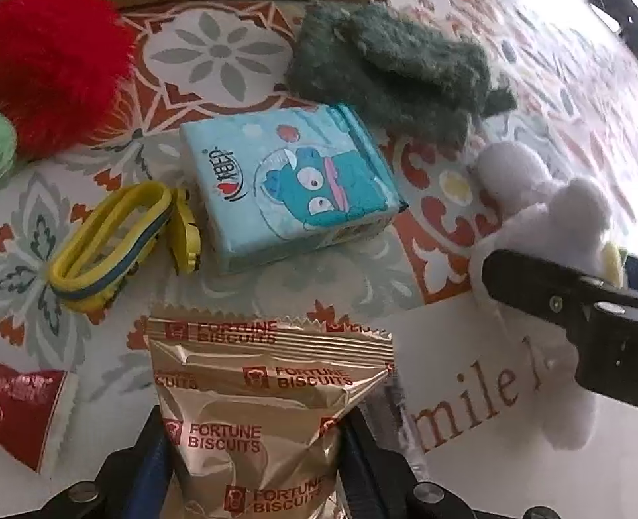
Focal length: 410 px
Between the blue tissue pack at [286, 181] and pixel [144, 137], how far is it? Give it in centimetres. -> 7.0 centimetres
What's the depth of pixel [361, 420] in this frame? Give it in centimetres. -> 10.0 centimetres
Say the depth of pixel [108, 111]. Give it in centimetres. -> 14.0 centimetres
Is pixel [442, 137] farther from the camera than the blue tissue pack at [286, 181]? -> Yep
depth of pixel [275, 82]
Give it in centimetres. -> 18.9 centimetres
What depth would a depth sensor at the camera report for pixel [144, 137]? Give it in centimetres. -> 15.5 centimetres
